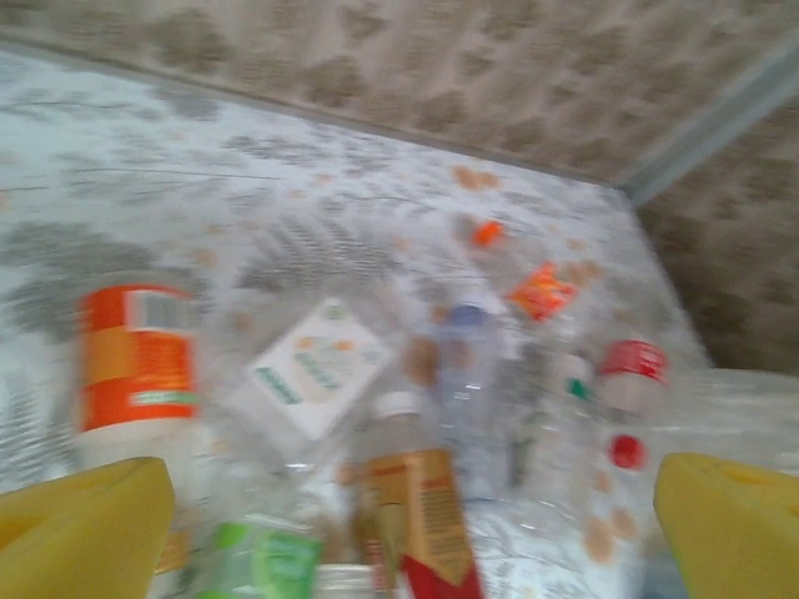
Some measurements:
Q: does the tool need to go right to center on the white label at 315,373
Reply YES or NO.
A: NO
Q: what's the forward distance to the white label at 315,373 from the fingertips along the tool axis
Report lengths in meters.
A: 0.188
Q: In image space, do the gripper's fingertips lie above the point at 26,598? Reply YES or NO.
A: YES
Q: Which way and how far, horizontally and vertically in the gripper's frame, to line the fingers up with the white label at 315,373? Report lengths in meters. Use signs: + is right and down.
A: [-0.059, 0.105]
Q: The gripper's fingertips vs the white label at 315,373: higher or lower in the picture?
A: lower
